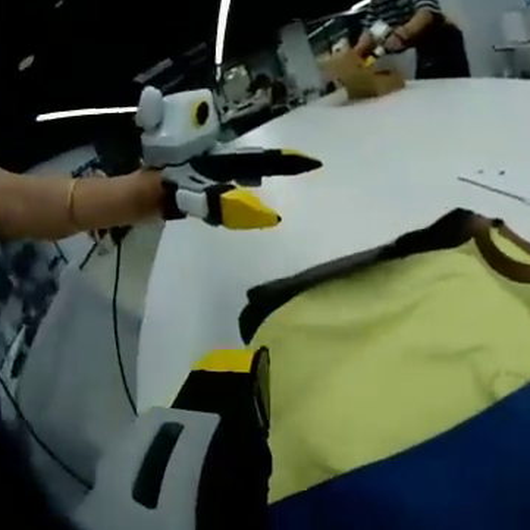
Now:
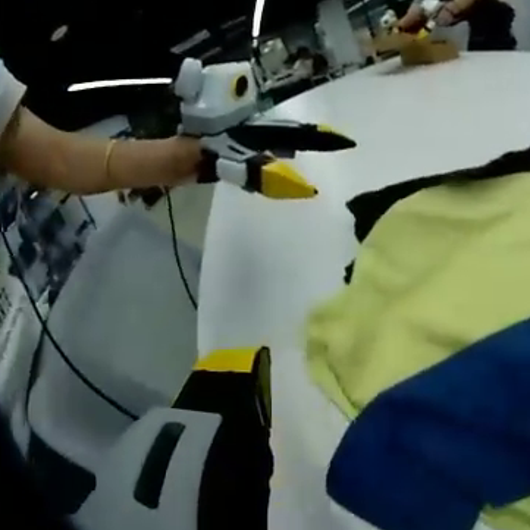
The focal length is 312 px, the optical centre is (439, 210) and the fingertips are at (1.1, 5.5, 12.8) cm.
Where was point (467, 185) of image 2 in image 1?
[360, 277]
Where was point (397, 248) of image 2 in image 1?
[291, 350]
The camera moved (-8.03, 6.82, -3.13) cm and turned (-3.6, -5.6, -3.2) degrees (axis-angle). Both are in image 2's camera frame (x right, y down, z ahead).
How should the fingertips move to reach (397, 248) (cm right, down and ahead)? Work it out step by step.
Same point in image 1: (291, 350)
Lens distortion: too large to triangulate
Depth by eye ≈ 25.4 cm
Right of the camera = (x - centre x) * depth / focal length = (397 - 439) * 25.4 / 312 = -3.4 cm
Down from the camera = (y - centre y) * depth / focal length = (248 - 210) * 25.4 / 312 = 3.1 cm
Offset = (right, down, depth) - fingertips = (-3.4, 3.1, 25.4) - (1.1, 5.5, 12.8) = (-4.5, -2.4, 12.6) cm
Between the fingers? no
